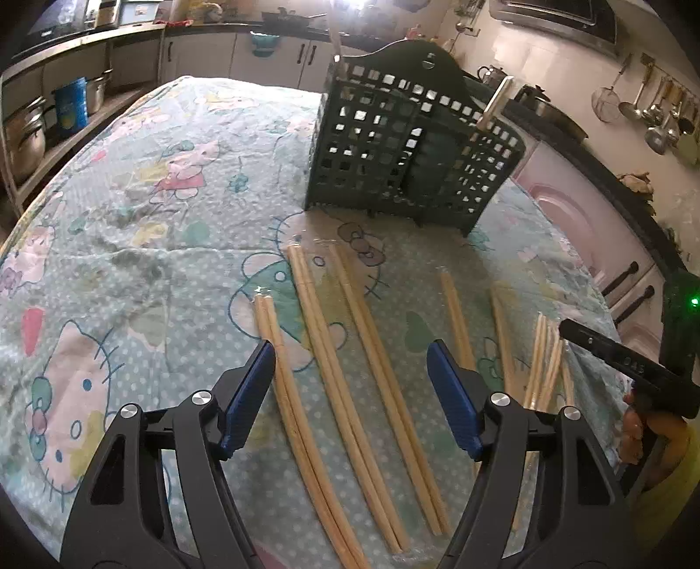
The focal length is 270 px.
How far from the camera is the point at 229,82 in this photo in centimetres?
40.3

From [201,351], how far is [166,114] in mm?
373

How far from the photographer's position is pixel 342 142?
176mm

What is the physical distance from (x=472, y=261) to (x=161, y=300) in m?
0.25

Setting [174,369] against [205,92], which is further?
[205,92]

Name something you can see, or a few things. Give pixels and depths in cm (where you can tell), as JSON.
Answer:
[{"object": "cartoon-print tablecloth", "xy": [153, 219], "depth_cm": 15.7}, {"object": "wall", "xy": [618, 140]}, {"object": "dark green perforated utensil holder", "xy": [393, 145], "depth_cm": 18.2}]

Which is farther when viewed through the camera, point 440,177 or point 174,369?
point 440,177

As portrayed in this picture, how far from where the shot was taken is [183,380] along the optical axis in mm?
105

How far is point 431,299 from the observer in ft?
0.60

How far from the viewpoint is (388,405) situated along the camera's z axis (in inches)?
4.99

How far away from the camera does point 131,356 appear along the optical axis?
0.326 feet

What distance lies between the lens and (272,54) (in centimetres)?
102.4

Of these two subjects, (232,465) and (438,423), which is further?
(438,423)

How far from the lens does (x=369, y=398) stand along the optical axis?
12.9 centimetres

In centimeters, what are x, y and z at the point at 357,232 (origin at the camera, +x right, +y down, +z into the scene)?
(0.6, -3.7, 20.8)

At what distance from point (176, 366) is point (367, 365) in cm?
10.0

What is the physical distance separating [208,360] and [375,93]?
0.19 metres

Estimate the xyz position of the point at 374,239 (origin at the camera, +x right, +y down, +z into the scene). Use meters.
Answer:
(0.020, -0.031, 0.209)
